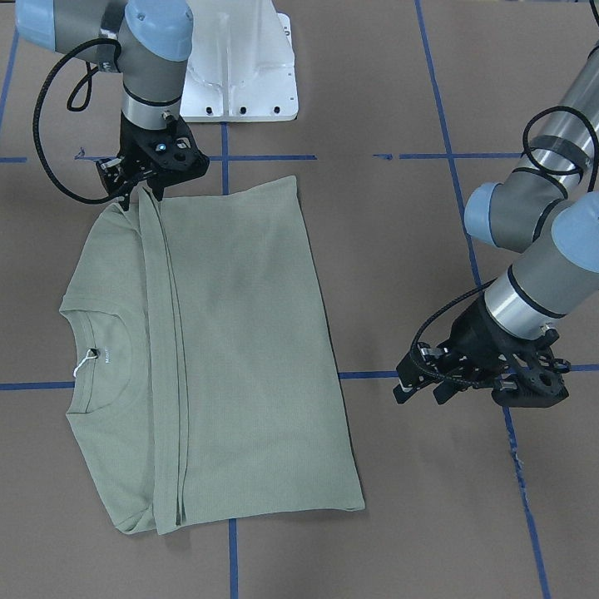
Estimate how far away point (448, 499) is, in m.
0.78
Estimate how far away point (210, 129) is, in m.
1.02
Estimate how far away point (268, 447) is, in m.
0.79
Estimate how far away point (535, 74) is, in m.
1.12
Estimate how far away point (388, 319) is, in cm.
88.5
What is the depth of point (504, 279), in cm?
60.0
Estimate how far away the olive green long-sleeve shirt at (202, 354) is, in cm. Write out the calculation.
Endpoints: (65, 370), (339, 339)
Real size ≈ 40.2 cm
Size in the image = √((339 - 65)² + (370 - 339)²) = 276 px
Focal length ≈ 570 px
Depth = focal length · real size / size in the image = 570 · 40.2 / 276 = 83.0 cm
